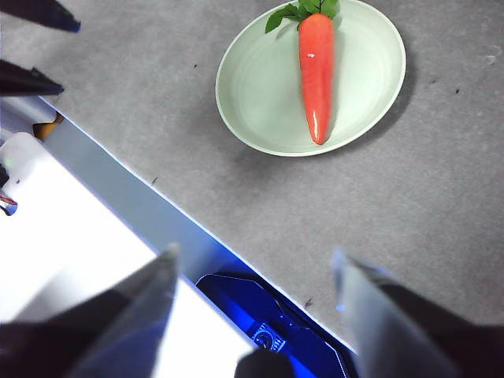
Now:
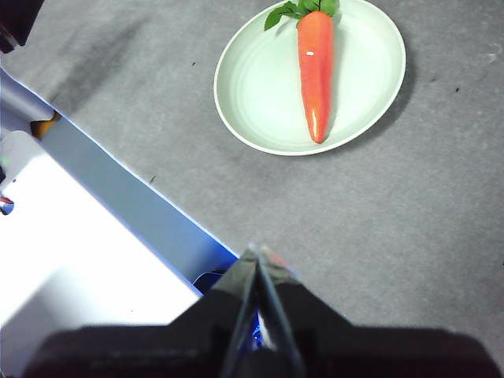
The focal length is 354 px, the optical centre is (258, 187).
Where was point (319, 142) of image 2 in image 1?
[320, 143]
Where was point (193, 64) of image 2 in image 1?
[194, 66]
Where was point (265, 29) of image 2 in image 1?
[266, 31]
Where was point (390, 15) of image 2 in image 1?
[390, 17]
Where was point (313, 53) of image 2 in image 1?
[313, 55]
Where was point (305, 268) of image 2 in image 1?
[306, 269]
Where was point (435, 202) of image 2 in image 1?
[436, 203]
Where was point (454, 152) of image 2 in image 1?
[454, 153]
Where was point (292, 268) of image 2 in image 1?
[293, 269]
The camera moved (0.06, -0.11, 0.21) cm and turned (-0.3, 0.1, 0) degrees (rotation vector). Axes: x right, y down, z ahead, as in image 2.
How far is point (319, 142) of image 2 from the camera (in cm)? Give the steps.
In image 1: (320, 143)
Lens distortion: small
Corrected for the turn = (320, 143) rotated by (0.3, -0.1, 0) degrees = (319, 141)
Parallax in y = 141 - 142 = -1 px, too small to triangulate
Depth by eye ≈ 34.9 cm
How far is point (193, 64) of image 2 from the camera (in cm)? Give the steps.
In image 1: (194, 66)
Lens distortion: small
Corrected for the turn = (194, 66) rotated by (0.3, -0.1, 0) degrees = (193, 64)
Parallax in x = 193 - 193 = 0 px, too small to triangulate
Depth by eye ≈ 44.7 cm
